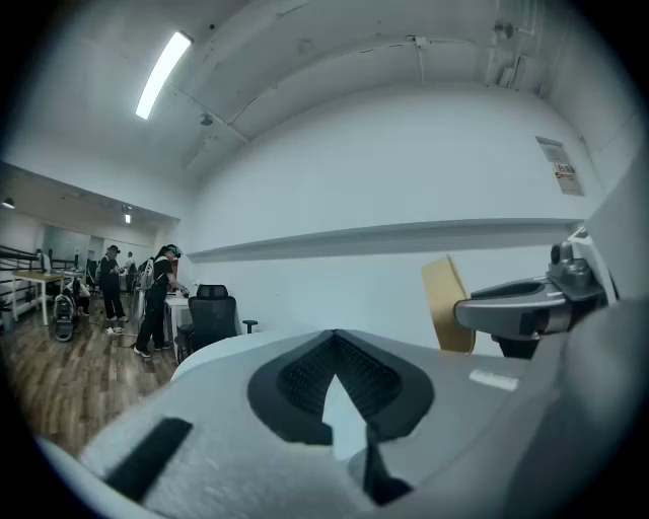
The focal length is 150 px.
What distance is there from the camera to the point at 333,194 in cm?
106.8

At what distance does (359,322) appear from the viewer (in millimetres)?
1028

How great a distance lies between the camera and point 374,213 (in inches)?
36.44

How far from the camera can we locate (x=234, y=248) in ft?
5.39

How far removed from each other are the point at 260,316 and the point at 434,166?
1929mm

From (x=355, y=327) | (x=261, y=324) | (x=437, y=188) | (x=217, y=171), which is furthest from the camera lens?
(x=217, y=171)

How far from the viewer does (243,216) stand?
1489 mm

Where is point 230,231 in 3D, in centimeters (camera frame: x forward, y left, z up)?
(155.7, 108.5, 30.5)

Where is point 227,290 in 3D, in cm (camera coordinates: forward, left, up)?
(170.6, 123.9, -40.2)

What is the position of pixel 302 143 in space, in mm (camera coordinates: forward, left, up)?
(1289, 234, 1133)

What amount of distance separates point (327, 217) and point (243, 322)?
1.22m

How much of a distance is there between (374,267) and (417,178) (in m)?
0.66

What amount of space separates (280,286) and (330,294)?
0.49 m

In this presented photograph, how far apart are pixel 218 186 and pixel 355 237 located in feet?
7.32

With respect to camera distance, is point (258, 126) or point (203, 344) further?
point (258, 126)

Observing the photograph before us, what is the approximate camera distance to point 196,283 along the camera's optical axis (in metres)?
2.08

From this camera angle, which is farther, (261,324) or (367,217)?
(261,324)

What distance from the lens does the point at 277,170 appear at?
1.37m

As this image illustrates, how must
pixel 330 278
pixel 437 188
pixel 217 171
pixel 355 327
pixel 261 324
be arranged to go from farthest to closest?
pixel 217 171
pixel 261 324
pixel 330 278
pixel 355 327
pixel 437 188

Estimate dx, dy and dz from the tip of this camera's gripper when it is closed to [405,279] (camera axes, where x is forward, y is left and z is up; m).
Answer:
(0.835, -0.513, -0.085)

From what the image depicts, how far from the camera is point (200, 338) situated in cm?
118.2

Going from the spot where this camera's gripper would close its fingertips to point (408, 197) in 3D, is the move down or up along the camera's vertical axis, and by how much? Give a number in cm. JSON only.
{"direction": "up", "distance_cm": 43.6}

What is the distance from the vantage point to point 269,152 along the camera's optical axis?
149.0 cm

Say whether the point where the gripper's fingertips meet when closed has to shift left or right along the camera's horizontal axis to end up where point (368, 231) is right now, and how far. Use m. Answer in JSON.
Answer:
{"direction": "right", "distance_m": 0.284}

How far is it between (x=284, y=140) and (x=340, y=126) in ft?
2.17

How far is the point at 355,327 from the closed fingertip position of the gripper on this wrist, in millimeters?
1042

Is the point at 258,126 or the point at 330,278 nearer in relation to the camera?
the point at 330,278
